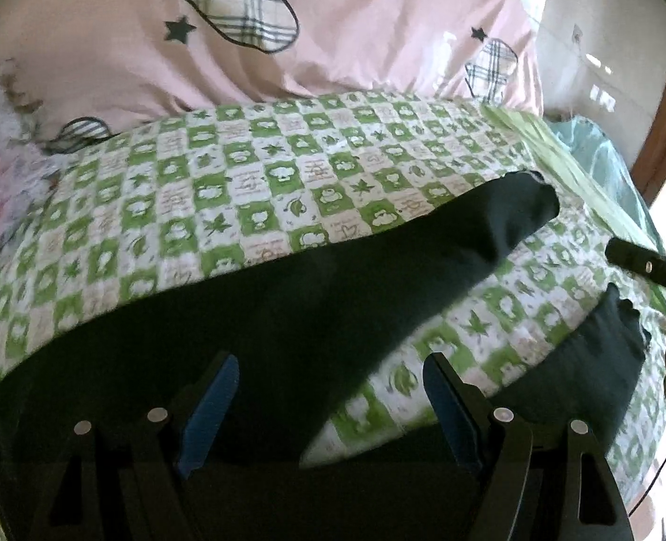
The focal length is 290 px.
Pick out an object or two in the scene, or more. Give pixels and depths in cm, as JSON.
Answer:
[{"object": "green-and-white checked bedspread", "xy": [243, 188], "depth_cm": 28.1}]

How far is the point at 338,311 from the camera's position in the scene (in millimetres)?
202

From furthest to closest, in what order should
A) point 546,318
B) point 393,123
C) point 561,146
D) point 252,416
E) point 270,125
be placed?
1. point 561,146
2. point 393,123
3. point 270,125
4. point 546,318
5. point 252,416

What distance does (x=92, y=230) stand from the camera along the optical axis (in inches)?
8.54

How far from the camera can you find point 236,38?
0.268 m

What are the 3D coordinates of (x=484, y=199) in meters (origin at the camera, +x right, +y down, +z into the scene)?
(0.145, -0.069, 0.246)

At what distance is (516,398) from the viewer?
0.540 feet

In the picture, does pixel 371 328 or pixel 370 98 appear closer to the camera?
pixel 371 328

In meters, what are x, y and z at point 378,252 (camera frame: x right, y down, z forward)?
(0.038, -0.016, 0.243)

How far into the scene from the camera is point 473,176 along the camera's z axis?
1.141 feet

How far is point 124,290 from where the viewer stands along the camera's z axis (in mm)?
195

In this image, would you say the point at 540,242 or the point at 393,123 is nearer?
the point at 540,242

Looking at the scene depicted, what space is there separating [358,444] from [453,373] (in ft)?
0.350

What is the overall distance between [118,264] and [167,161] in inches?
5.42

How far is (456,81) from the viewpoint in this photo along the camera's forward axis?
48.0cm

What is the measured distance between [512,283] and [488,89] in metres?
0.551

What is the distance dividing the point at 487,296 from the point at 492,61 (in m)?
0.609

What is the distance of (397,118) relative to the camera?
0.413 meters
